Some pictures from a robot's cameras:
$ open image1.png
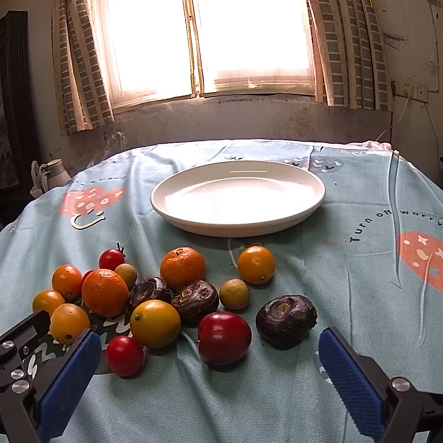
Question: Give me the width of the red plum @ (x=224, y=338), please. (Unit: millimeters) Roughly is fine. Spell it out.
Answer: thirty-seven millimetres

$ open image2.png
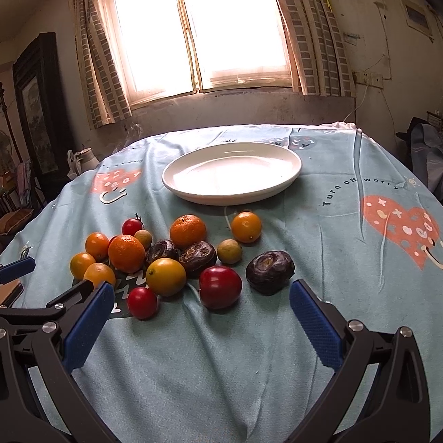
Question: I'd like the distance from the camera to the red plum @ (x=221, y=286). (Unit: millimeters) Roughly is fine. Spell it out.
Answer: one hundred seventy millimetres

